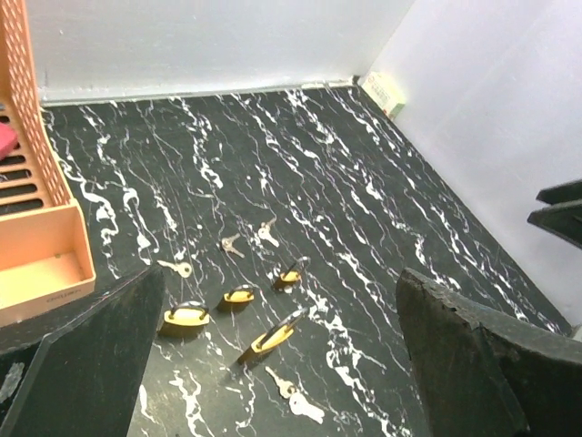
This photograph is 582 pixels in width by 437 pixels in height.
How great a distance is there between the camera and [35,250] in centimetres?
40.4

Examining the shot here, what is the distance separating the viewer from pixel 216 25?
2.118 feet

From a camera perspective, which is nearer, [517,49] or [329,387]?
[329,387]

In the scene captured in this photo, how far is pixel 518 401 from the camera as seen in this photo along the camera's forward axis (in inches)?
2.83

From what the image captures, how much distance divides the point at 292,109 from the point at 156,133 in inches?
11.99

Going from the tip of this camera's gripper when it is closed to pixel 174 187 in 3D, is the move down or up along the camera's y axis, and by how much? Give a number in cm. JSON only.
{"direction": "up", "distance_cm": 6.4}

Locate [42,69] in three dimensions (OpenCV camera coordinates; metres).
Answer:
(-0.346, -0.207, 0.536)

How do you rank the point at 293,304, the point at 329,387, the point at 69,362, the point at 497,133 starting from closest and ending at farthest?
the point at 69,362 < the point at 329,387 < the point at 293,304 < the point at 497,133

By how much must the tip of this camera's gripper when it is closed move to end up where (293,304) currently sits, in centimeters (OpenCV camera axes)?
(0.9, 9.7, 38.0)

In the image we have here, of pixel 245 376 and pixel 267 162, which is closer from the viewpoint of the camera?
pixel 245 376

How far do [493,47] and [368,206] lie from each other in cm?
42.0

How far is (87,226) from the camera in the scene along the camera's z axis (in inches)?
18.46

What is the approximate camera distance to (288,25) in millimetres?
735

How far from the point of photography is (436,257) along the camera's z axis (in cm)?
72.2

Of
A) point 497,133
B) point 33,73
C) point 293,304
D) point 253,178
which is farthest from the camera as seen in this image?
point 497,133

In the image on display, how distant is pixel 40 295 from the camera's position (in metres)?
0.364

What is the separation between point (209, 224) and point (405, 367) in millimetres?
338

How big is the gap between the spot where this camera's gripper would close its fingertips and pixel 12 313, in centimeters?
33.8

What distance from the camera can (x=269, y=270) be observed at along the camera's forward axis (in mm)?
545

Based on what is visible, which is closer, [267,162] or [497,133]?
[267,162]

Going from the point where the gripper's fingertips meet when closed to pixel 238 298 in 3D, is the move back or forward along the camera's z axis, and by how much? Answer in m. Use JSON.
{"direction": "forward", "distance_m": 0.314}

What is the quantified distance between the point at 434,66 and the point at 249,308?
709mm

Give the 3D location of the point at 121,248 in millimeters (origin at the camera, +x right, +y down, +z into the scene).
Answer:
(-205, 36, 471)

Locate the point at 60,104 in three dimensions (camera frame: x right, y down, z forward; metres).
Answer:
(-0.334, -0.165, 0.560)

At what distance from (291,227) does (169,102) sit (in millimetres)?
298

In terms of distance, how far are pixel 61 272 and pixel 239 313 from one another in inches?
8.16

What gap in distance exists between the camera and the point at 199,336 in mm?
449
